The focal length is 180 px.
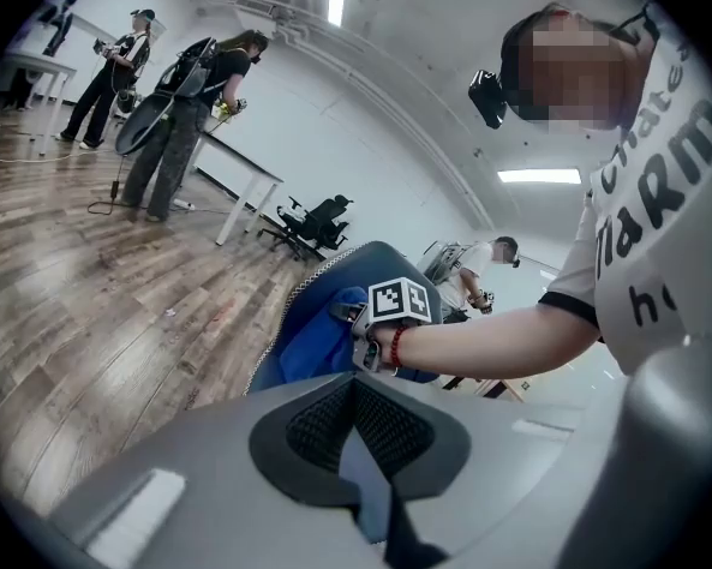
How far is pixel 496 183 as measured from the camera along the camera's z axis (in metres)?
2.812

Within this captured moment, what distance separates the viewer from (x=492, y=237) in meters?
3.173

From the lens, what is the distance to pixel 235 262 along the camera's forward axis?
136.3 centimetres

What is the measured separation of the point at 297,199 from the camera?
2.925 meters

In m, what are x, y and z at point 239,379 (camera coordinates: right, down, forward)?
(-0.520, 0.431, 0.672)

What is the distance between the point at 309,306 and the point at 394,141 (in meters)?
3.722

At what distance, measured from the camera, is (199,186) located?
201.3 cm

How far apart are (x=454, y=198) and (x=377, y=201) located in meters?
1.748

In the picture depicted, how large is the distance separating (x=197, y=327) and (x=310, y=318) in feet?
2.518

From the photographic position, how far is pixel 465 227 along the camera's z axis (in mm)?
3651

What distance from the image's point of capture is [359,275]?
0.392m

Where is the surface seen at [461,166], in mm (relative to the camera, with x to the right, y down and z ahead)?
(2166, -2411, 3017)

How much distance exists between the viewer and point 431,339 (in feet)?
0.796

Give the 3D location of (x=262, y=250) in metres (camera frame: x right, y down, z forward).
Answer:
(-1.065, -0.391, 1.904)

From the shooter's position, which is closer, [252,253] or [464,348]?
[464,348]

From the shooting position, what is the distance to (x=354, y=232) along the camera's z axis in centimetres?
329.7

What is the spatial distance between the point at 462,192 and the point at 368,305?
3.752 m

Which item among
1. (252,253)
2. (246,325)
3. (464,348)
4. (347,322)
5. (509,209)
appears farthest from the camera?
(509,209)

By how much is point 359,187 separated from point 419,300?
3.257m

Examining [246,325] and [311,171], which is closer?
[246,325]

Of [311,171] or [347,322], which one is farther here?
[311,171]

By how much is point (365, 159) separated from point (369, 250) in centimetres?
325.3

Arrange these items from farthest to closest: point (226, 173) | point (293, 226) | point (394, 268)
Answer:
1. point (226, 173)
2. point (293, 226)
3. point (394, 268)
